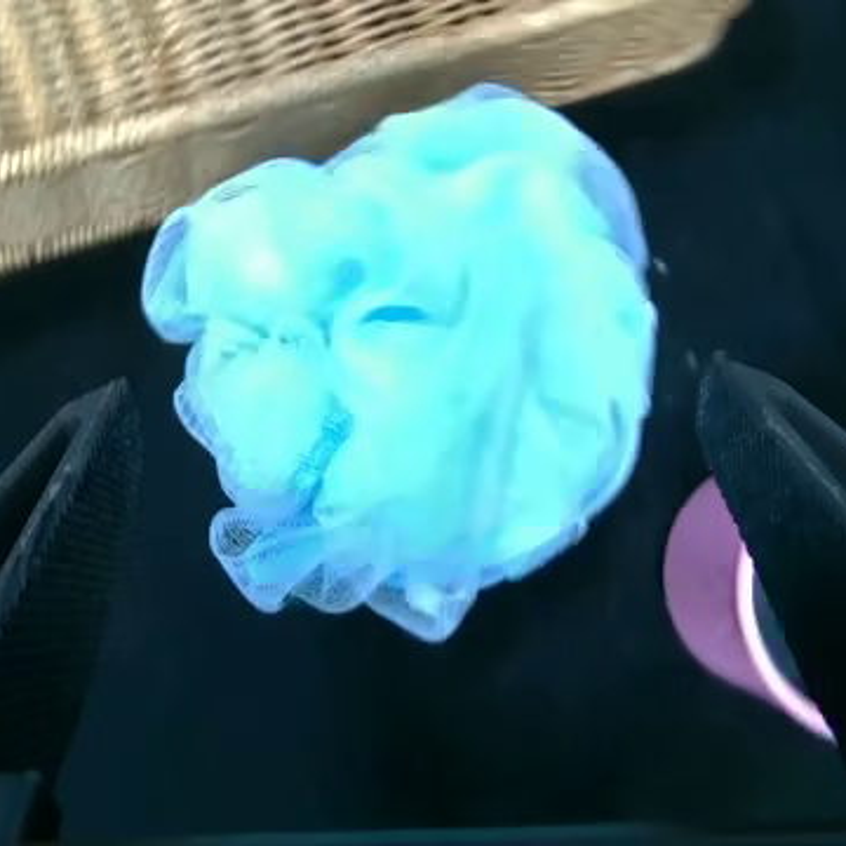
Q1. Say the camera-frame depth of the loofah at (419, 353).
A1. 17.0cm

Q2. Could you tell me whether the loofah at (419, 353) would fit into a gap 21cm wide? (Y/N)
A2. Y

